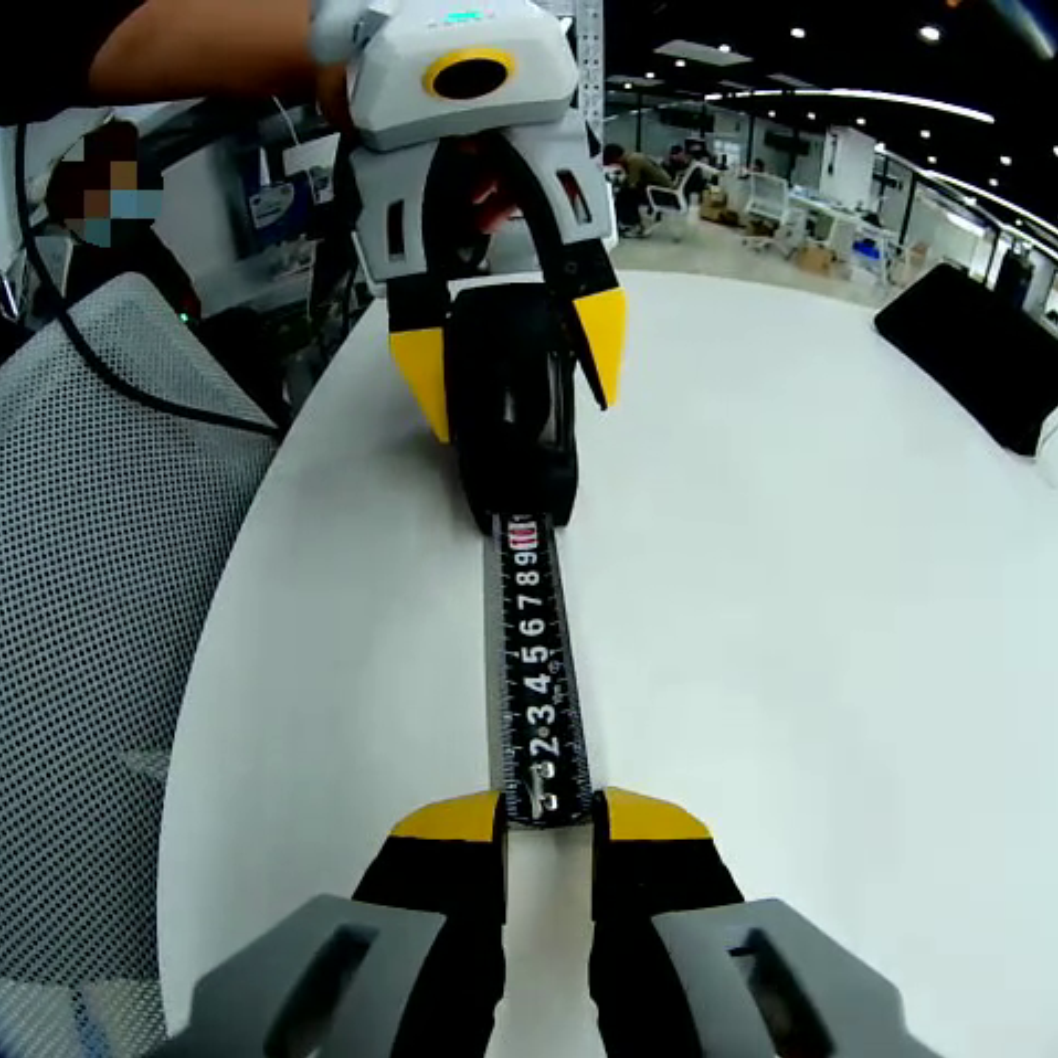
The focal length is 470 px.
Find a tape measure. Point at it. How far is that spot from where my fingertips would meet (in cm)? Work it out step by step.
Where the fingertips would meet: pixel (563, 775), depth ≈ 12.5 cm
Tape measure: pixel (548, 789), depth ≈ 11.8 cm
Ahead = object depth − fingertip depth = 11.8 − 12.5 = -0.7 cm
Right of the fingertips ≈ -0.4 cm
Down from the fingertips ≈ 0.1 cm
Distance = √(ahead² + right² + down²) = √((-0.7)² + (-0.4)² + 0.1²) = 0.8 cm
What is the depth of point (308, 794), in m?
0.127
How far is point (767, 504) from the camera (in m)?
0.205
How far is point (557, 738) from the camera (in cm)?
12.9
